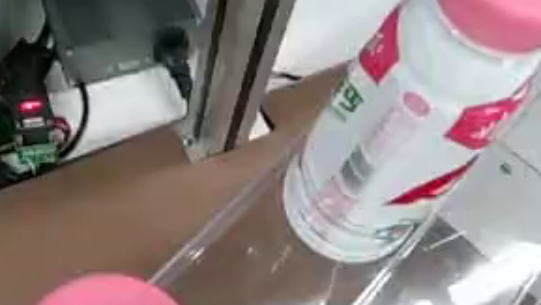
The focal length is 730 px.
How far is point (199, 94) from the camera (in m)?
0.537
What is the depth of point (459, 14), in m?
0.206
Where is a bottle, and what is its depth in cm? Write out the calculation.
Position in the image: (429, 90)
Endpoints: (372, 40), (493, 138)
Size in the image = √((493 − 372)² + (138 − 40)²) = 156 px
Real size ≈ 5.1 cm
Depth = focal length × real size ÷ size in the image = 730 × 5.1 ÷ 156 = 23.9 cm
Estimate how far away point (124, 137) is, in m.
0.608
